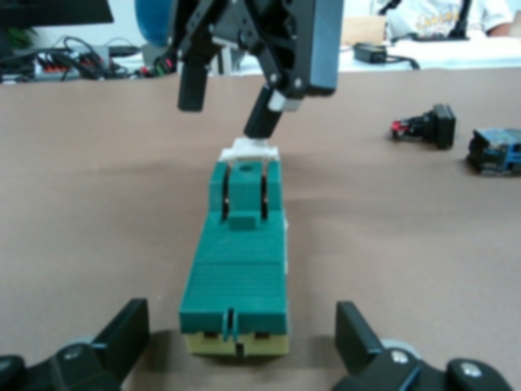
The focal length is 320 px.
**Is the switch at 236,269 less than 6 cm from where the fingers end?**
Yes

